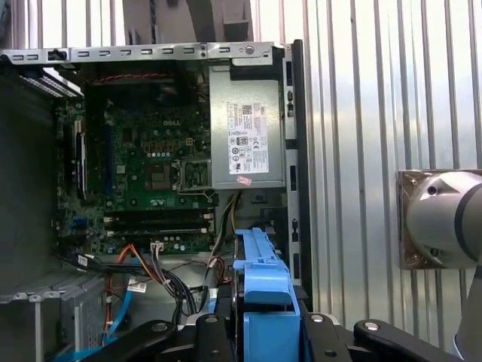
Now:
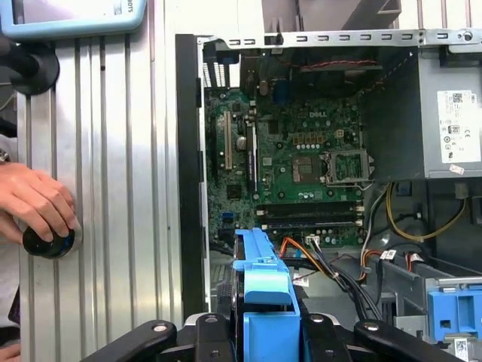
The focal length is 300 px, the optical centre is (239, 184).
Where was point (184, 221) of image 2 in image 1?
out of view
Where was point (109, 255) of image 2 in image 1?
out of view
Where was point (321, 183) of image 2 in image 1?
[172, 191]
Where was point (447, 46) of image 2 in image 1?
[230, 59]
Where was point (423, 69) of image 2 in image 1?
[213, 82]
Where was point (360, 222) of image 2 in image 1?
[204, 229]
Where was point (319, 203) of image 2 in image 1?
[170, 210]
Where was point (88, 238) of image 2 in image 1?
out of view
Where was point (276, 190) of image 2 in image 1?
[128, 197]
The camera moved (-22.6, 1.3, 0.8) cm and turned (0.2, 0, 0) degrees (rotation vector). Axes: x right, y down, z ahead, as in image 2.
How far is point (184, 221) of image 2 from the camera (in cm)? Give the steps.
In image 1: out of view, so can't triangulate
Estimated depth ≈ 29.4 cm
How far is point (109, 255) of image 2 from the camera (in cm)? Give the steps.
In image 1: out of view, so can't triangulate
Estimated depth ≈ 46.6 cm
